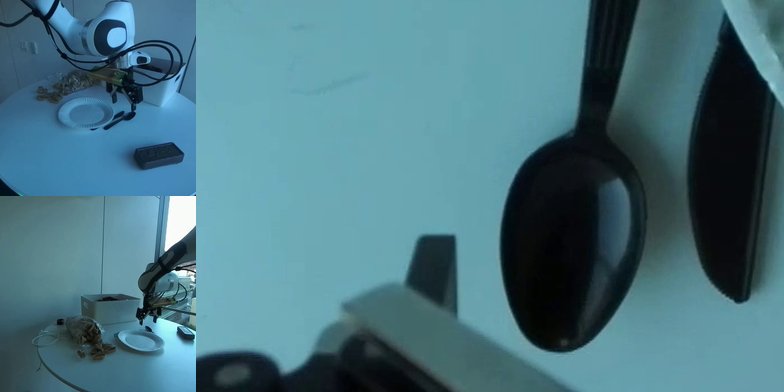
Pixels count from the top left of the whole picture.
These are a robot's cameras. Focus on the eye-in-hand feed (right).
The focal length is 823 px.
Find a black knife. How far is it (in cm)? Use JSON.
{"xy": [730, 180], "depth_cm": 20.5}
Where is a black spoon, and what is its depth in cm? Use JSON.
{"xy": [573, 242], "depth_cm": 20.7}
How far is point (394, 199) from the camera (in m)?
0.221
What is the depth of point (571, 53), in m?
0.197
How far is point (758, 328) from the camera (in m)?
0.230
